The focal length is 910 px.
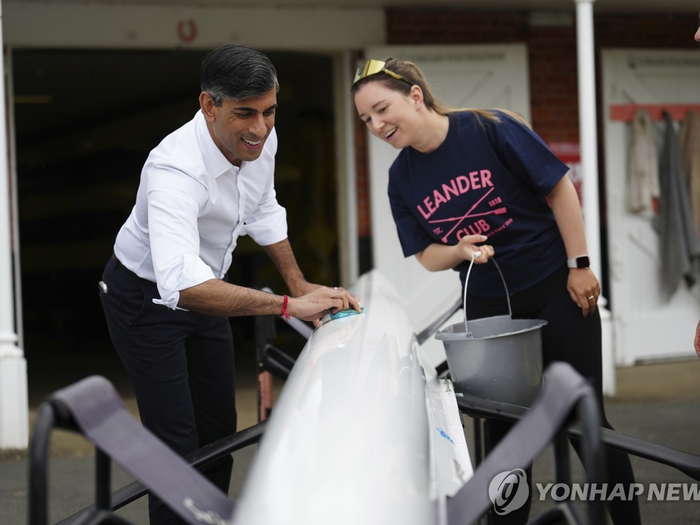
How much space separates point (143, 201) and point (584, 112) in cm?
451

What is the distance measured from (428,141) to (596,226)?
3.77 m

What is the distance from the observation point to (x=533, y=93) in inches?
313

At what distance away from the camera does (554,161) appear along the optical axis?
9.35 ft

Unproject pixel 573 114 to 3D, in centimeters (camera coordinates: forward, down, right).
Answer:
(805, -130, 197)

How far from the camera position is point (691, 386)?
6.85 m

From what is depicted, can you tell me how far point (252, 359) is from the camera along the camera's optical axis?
8.66 metres

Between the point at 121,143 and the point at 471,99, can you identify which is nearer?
the point at 471,99

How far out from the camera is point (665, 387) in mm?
6853

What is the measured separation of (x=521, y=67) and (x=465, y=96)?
546 mm

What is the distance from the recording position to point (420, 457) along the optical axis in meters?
1.57

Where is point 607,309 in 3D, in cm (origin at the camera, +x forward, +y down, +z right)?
(805, 41, 227)

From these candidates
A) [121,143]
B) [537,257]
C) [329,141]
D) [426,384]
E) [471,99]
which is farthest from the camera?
[121,143]

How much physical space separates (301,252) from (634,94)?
358 cm

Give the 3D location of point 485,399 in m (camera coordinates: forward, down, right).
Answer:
(2.55, 0.38, 0.38)

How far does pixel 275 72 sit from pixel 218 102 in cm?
18

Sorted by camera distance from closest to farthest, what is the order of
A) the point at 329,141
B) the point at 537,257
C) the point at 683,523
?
the point at 537,257
the point at 683,523
the point at 329,141

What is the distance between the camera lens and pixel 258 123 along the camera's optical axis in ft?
8.19

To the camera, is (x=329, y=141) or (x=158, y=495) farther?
(x=329, y=141)

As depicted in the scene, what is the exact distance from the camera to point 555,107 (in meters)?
8.00

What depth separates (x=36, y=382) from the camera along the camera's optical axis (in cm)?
771

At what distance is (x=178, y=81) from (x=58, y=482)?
7393mm

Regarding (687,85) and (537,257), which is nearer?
(537,257)
